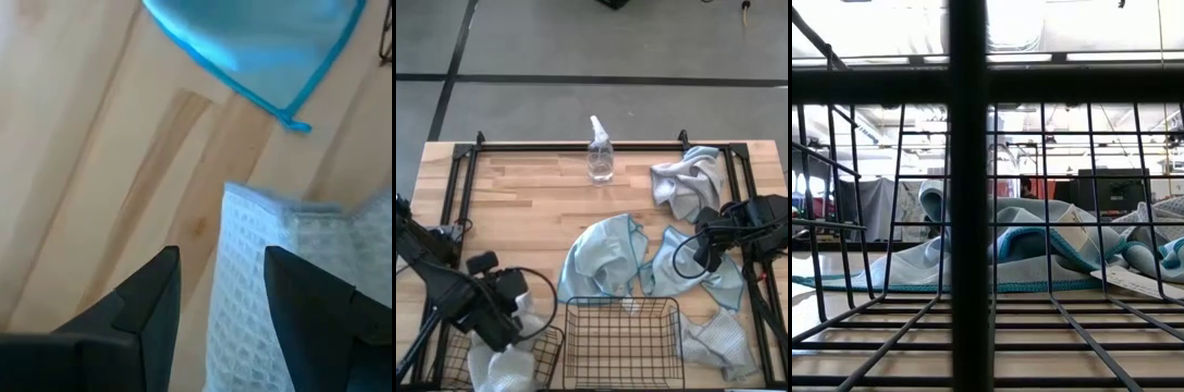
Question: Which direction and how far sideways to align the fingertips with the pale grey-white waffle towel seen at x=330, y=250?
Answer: right: 4.1 cm

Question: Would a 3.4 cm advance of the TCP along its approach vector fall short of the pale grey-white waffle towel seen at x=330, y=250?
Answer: no

